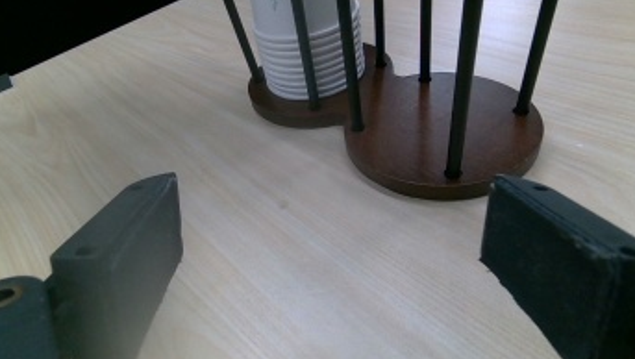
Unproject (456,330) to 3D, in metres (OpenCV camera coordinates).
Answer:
(0.053, 0.058, 0.157)

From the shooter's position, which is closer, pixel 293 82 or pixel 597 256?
pixel 597 256

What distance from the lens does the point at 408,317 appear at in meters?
0.164

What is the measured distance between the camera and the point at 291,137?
26.2 centimetres

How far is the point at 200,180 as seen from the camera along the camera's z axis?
24.5 centimetres

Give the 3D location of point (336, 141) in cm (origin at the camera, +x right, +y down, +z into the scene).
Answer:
(1.1, -2.4, 25.2)

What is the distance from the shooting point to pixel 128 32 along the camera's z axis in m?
0.468

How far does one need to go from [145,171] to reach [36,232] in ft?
0.240

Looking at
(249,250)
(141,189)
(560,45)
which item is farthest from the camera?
(560,45)

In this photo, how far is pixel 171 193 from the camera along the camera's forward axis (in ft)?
0.295

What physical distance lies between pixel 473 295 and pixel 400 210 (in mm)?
54

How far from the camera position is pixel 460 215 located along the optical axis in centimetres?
19.7

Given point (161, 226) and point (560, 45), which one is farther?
point (560, 45)

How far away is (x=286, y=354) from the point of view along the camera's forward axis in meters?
0.159

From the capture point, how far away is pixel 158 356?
166mm

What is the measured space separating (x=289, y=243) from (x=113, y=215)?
129mm

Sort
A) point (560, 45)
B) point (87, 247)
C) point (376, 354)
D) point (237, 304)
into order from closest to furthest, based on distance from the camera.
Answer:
point (87, 247), point (376, 354), point (237, 304), point (560, 45)

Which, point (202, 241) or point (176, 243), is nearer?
point (176, 243)

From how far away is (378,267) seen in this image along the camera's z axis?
0.598 feet

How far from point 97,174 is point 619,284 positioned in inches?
11.19

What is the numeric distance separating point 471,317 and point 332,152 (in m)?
0.121

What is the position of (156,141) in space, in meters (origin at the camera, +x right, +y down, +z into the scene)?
(-0.117, -0.028, 0.284)

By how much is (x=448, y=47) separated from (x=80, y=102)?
32.3 centimetres
